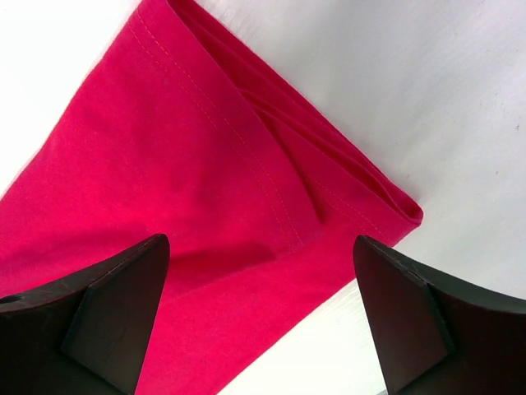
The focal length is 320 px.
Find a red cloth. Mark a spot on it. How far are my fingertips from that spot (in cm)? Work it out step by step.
Where the fingertips would meet: pixel (254, 237), depth ≈ 14.9 cm
Red cloth: pixel (183, 140), depth ≈ 16.4 cm
Ahead = object depth - fingertip depth = 16.4 - 14.9 = 1.5 cm
Right of the fingertips ≈ -3.6 cm
Down from the fingertips ≈ -4.7 cm
Distance = √(ahead² + right² + down²) = √(1.5² + (-3.6)² + (-4.7)²) = 6.1 cm
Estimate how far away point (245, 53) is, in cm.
14.7
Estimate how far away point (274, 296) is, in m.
0.21
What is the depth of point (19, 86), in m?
0.15
